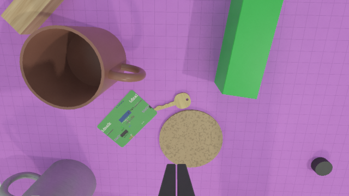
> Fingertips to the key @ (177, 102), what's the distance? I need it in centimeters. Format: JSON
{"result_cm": 16.6}
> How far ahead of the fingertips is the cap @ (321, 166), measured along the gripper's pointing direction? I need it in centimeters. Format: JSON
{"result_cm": 15.1}
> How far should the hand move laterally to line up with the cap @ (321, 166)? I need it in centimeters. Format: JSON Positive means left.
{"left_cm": -23.0}
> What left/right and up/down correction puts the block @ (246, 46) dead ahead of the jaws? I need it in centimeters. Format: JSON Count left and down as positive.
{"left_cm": -7.9, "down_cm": -8.5}
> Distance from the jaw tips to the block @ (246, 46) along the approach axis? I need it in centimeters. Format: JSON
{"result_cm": 10.5}
